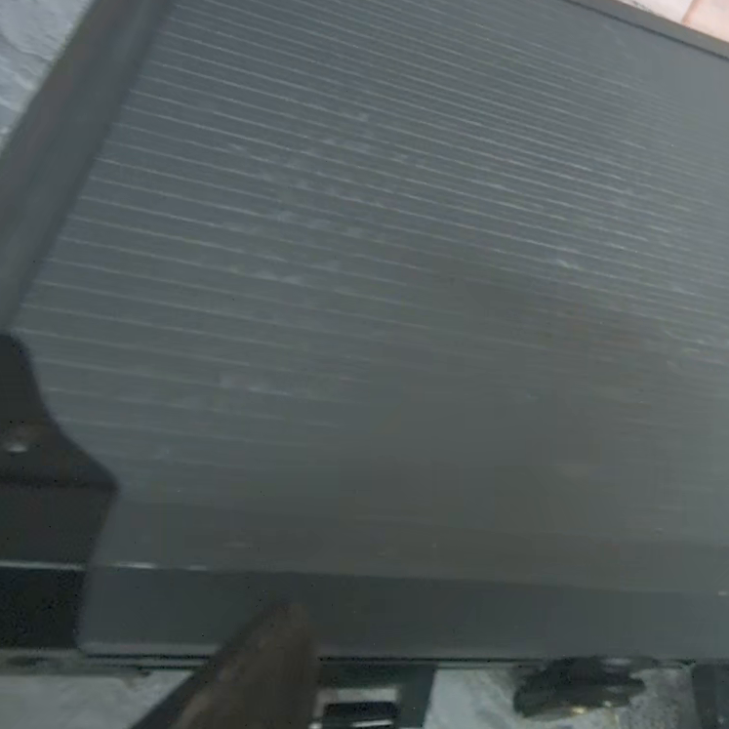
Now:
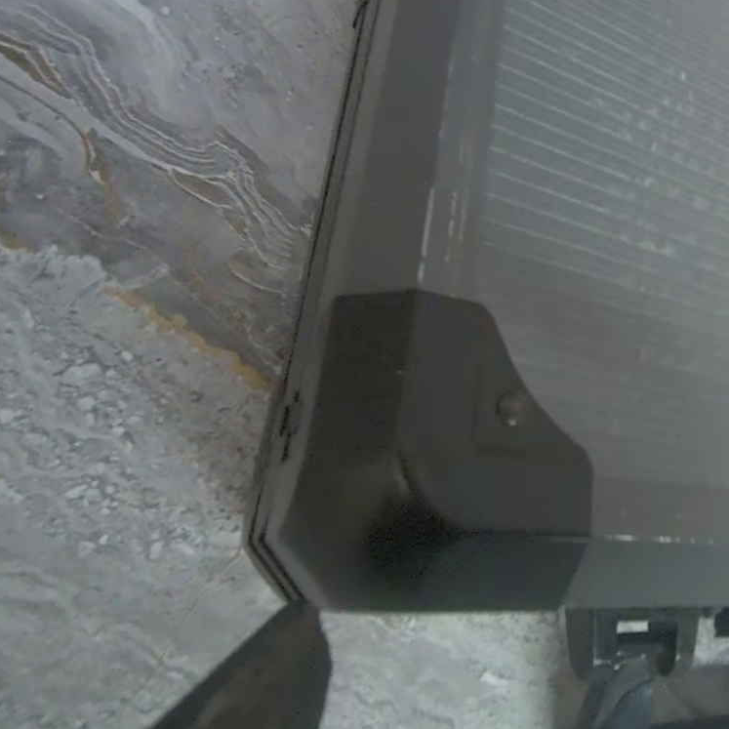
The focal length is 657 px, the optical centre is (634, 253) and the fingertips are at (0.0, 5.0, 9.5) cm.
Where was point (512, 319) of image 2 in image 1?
[54, 351]
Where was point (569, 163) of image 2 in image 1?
[179, 204]
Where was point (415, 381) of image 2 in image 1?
out of view
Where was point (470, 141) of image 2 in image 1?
[49, 192]
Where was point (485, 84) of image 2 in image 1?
[89, 141]
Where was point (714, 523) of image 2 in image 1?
[282, 551]
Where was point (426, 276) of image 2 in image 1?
out of view
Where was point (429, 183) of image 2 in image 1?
out of view
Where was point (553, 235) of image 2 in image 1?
[136, 271]
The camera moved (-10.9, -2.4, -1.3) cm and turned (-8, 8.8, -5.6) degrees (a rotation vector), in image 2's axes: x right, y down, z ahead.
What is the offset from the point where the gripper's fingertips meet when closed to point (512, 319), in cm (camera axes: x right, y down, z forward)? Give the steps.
Same point in image 1: (54, 351)
Lens distortion: small
Corrected for the turn = (54, 351) rotated by (8, -8.8, 5.6) degrees = (-155, 196)
Parallax in x = -155 - 512 = -667 px
Pixels from centre = -155 - 634 = -789 px
Depth = (focal length * move right - pixels from centre * move ahead) / parallax = (657 * (-10.9) - (-789) * (-1.3)) / (-667) = (-7161.3 - 1025.7) / (-667) = -8187 / (-667) = 12.3 cm
Right of the camera = (x - centre x) * depth / focal length = (512 - 634) * 12.3 / 657 = -2.3 cm
Down from the camera = (y - centre y) * depth / focal length = (319 - 253) * 12.3 / 657 = 1.2 cm
From the fingertips = (right, down, depth) - fingertips = (-2.3, 1.2, 12.3) - (0.0, 5.0, 9.5) = (-2.3, -3.8, 2.8) cm
Would the fingertips close on that exact spot? no
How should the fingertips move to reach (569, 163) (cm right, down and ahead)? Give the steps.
Same point in image 1: (179, 204)
Lens distortion: small
Corrected for the turn = (179, 204) rotated by (8, -8.8, 5.6) degrees = (8, 39)
Parallax in x = 8 - 569 = -561 px
Pixels from centre = 8 - 634 = -626 px
Depth = (focal length * move right - pixels from centre * move ahead) / parallax = (657 * (-10.9) - (-626) * (-1.3)) / (-561) = (-7161.3 - 813.8) / (-561) = -7975.1 / (-561) = 14.2 cm
Right of the camera = (x - centre x) * depth / focal length = (569 - 634) * 14.2 / 657 = -1.4 cm
Down from the camera = (y - centre y) * depth / focal length = (163 - 253) * 14.2 / 657 = -1.9 cm
From the fingertips = (right, down, depth) - fingertips = (-1.4, -1.9, 14.2) - (0.0, 5.0, 9.5) = (-1.4, -6.9, 4.7) cm
Would the fingertips close on that exact spot? no
